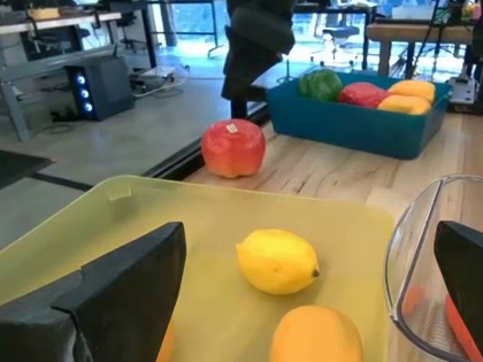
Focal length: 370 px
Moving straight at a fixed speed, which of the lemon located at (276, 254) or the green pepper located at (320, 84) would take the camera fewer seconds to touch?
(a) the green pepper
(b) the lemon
b
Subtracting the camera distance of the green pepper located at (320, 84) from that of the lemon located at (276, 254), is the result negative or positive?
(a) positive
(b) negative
b
